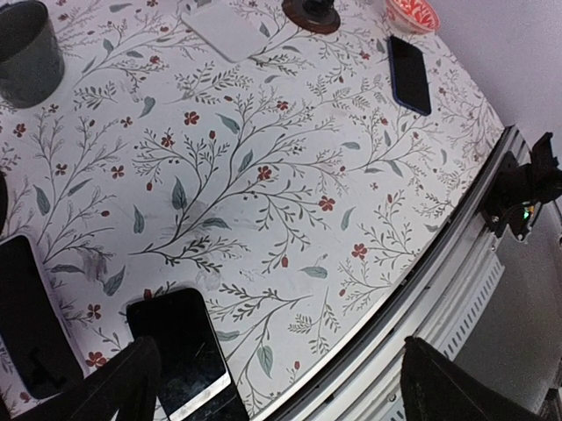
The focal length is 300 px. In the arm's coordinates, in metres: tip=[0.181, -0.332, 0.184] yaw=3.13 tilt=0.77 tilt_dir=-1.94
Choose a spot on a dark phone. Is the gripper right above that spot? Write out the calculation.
Dark phone: at (36, 341)
Going straight down, the gripper lands at: (217, 313)
Error right in the picture ≈ -0.172 m
Error up in the picture ≈ -0.040 m
Picture right, in the arm's axes = (cos(yaw), sin(yaw)) = (cos(3.13), sin(3.13)) = (-1.000, 0.012)
Picture up, in the arm's axes = (-sin(yaw), cos(yaw)) = (-0.012, -1.000)
Move = error right × picture right + error up × picture up = -0.172 × (-1.000, 0.012) + (-0.040) × (-0.012, -1.000) = (0.172, 0.038) m
Target = tip + move = (0.181, -0.332) + (0.172, 0.038) = (0.353, -0.294) m
Length of the move = √(0.172² + 0.038²) = 0.176 m
Lined up (within 0.02 m)? 0.176 ≥ 0.02, so no
